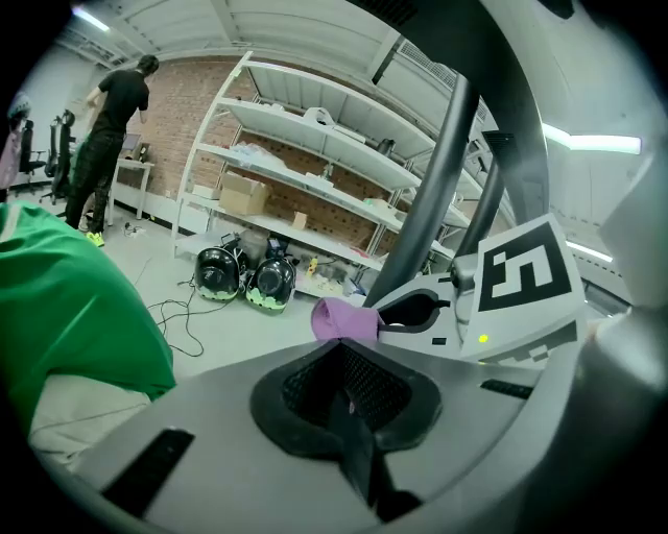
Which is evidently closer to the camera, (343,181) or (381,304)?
(381,304)

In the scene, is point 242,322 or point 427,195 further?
point 242,322

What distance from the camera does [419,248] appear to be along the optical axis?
0.646 feet

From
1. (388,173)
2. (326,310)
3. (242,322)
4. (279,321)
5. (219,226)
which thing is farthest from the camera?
(219,226)

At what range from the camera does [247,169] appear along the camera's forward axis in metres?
1.44

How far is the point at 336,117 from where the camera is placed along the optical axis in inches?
50.45

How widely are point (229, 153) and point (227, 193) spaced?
334 millimetres

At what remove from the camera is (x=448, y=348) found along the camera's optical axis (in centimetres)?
9.2

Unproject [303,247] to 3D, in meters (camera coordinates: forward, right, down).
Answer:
(1.847, -0.391, -0.188)

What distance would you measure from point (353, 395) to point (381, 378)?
0.04 meters

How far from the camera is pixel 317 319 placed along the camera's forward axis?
178mm

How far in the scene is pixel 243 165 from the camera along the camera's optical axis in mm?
982

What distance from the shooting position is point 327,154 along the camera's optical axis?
1.48m

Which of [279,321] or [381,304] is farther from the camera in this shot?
[279,321]

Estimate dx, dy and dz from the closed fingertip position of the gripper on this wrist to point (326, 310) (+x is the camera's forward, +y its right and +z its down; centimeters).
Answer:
(6.1, -1.9, -0.1)

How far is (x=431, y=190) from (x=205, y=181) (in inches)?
88.29

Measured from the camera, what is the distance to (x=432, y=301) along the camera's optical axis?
13.9cm

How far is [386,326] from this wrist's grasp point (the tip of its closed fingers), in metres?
0.06

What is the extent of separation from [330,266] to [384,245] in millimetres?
783

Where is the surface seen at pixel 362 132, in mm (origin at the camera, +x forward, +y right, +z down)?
(1446, 295, -1452)

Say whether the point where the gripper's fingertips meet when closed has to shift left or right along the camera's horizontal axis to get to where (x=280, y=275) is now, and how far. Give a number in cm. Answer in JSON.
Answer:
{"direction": "left", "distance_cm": 39.0}

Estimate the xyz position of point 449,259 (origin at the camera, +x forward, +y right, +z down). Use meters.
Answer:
(1.834, 1.501, -0.056)

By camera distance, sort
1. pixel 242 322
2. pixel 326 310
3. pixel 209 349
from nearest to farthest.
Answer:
pixel 326 310, pixel 209 349, pixel 242 322

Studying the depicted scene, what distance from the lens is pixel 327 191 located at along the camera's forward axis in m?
1.11

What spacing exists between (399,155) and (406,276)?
202.2 centimetres

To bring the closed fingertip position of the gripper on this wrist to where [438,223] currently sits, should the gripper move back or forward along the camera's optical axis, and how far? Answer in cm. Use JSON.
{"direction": "forward", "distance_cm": 8.0}

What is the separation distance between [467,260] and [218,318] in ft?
3.82
